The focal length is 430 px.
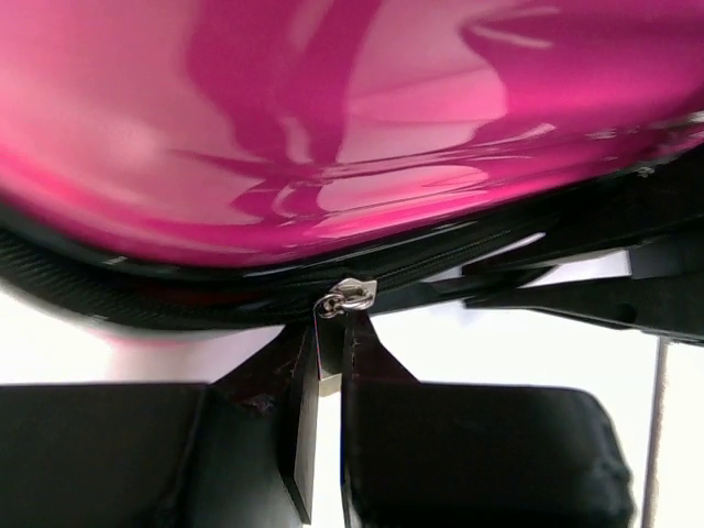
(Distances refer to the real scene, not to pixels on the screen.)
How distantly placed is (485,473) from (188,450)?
2.3 cm

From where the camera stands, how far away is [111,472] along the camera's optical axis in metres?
0.03

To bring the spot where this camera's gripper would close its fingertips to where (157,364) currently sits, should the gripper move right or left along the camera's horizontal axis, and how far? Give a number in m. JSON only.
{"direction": "left", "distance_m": 0.082}

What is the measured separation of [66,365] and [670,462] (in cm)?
43.3

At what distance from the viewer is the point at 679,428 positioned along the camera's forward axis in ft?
1.21

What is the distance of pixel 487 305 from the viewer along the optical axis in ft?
0.67

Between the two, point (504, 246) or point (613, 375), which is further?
point (613, 375)

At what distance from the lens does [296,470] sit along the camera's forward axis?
6.9 centimetres

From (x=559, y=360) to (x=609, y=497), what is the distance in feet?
1.08

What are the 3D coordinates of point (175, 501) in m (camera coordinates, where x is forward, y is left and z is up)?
(0.032, 0.013, -0.018)

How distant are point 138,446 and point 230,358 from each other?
0.19 metres

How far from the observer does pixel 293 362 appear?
0.305 feet

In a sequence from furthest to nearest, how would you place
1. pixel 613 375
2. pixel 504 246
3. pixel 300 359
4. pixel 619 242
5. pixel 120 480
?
pixel 613 375 → pixel 504 246 → pixel 619 242 → pixel 300 359 → pixel 120 480

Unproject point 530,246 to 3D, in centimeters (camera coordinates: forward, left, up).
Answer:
(18.4, -7.7, 0.9)

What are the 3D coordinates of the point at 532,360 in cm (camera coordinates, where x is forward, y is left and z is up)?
(31.0, -13.0, -6.6)

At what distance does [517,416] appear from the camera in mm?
32

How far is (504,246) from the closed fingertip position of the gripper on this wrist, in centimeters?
8.2

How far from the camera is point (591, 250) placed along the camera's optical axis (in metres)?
0.17

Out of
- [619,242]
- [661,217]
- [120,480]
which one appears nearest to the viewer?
[120,480]

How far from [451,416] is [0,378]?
201 millimetres

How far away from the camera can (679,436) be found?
1.198ft

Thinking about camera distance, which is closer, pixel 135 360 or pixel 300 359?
pixel 300 359

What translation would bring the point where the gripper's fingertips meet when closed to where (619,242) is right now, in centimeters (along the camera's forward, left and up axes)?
(0.7, -10.4, 2.6)

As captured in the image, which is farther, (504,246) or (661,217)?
(504,246)

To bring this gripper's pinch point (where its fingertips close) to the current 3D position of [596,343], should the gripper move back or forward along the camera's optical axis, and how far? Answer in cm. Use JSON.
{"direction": "forward", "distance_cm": 20.0}

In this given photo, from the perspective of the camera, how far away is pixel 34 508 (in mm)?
28
